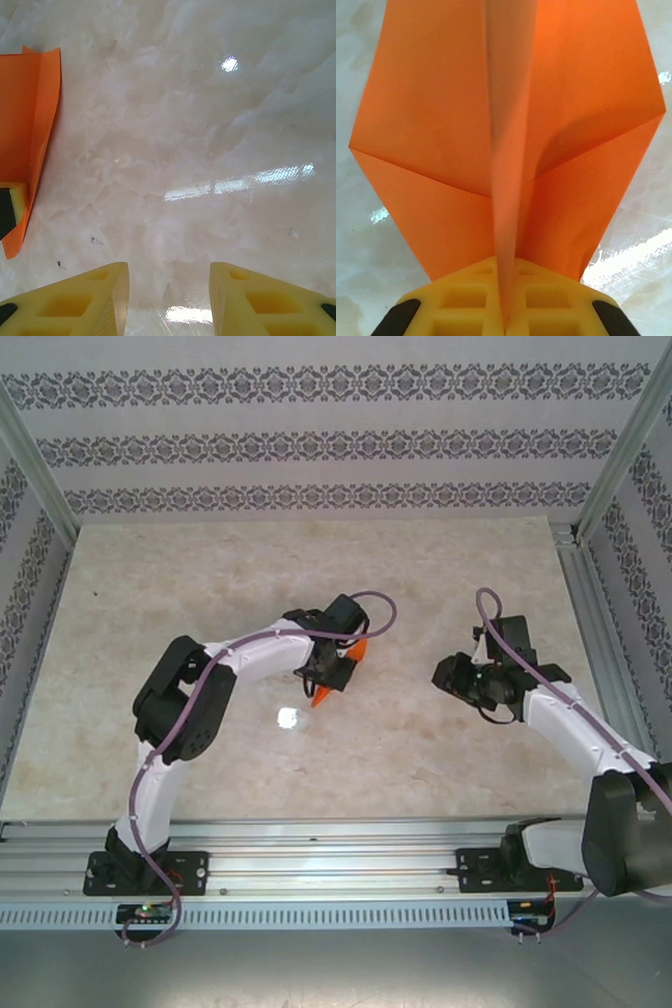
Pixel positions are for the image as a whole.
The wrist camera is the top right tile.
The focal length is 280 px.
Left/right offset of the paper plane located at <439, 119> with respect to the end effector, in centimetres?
The off-center distance of the paper plane located at <439, 119> from the gripper centerline is 2.1 centimetres to the left.
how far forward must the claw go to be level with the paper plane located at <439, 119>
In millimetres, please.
To be level with the paper plane located at <439, 119>, the gripper must still advance 13 millimetres.
